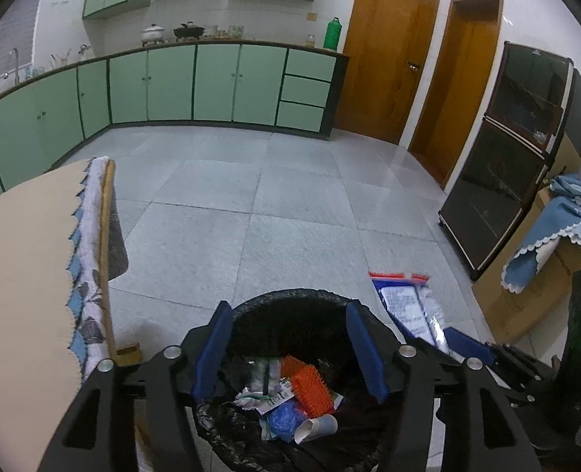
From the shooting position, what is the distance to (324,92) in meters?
1.642

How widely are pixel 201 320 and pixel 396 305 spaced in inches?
23.67

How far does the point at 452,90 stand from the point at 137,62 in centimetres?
290.5

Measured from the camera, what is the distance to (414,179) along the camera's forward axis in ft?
5.570

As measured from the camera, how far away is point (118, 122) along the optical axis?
5.576ft

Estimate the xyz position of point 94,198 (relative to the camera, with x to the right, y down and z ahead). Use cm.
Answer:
(-21.1, -4.2, 19.5)

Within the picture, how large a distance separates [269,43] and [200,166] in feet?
3.583

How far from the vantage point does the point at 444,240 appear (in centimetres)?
114.9

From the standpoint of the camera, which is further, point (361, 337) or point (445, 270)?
point (445, 270)

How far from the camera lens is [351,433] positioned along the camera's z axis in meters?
0.324

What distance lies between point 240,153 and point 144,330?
121.9cm

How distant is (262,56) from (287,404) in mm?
1999

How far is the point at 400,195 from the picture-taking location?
4.686 feet

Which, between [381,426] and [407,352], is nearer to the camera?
[407,352]

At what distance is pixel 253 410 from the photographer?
386mm

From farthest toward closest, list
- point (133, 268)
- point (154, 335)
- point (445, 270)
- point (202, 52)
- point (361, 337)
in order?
point (202, 52), point (445, 270), point (133, 268), point (154, 335), point (361, 337)

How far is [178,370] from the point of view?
0.218 ft

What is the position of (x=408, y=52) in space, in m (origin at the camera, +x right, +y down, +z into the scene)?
(1.180, -1.850, 1.685)

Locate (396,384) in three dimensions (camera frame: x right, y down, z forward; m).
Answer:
(0.034, 0.047, 0.061)

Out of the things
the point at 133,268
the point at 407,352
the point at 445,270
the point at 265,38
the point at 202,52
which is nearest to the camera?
the point at 407,352

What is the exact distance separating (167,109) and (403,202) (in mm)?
1991

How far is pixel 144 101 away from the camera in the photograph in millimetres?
1608

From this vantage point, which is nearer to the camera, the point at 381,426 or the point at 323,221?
the point at 381,426
